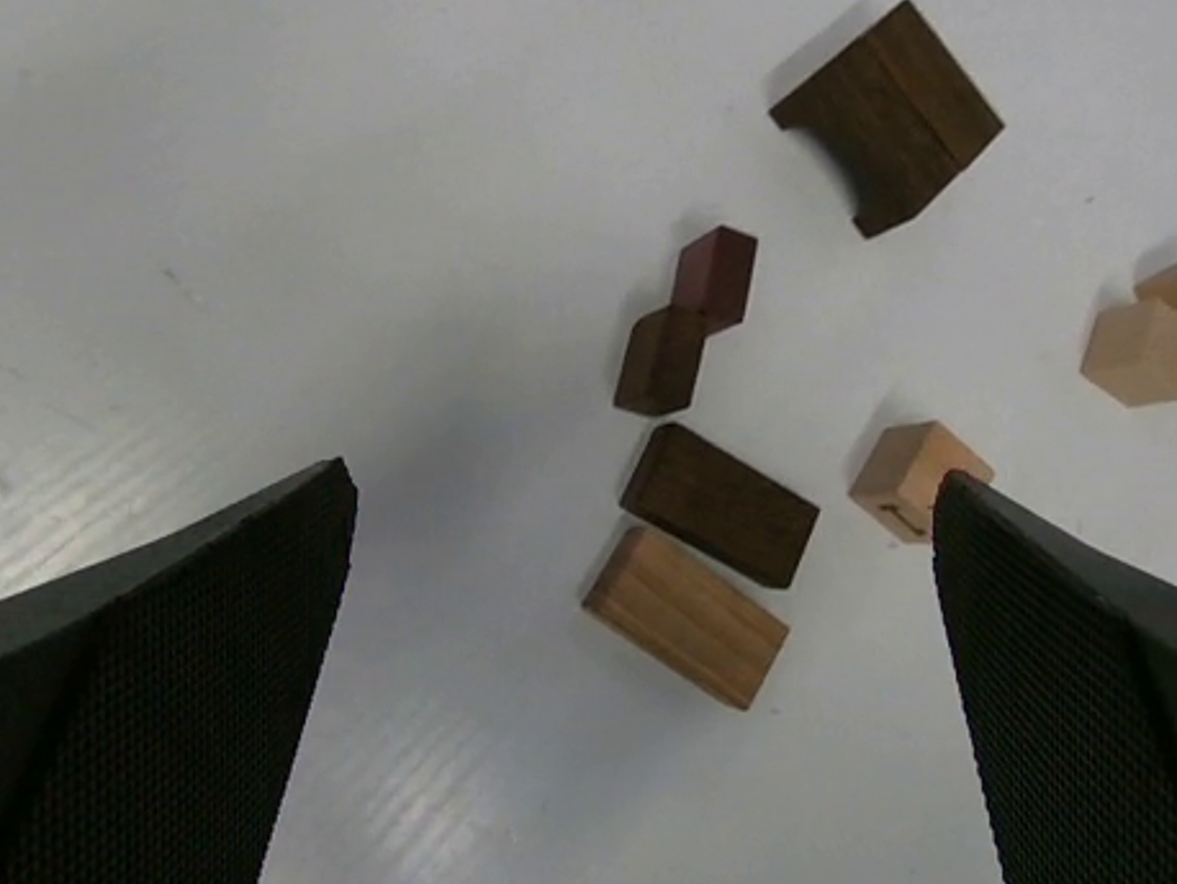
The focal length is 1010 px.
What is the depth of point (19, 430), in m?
0.25
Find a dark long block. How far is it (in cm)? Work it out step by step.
Location: (720, 504)
Opposite edges: (639, 460), (804, 550)
Span in pixels = √((804 - 639)² + (550 - 460)²) = 188 px
Actual span ≈ 6.1 cm
Depth = focal length × actual span / span in pixels = 1010 × 6.1 / 188 = 32.8 cm
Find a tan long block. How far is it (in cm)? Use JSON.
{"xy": [684, 618], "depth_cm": 30.2}
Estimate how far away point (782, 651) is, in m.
0.33
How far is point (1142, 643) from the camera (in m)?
0.08
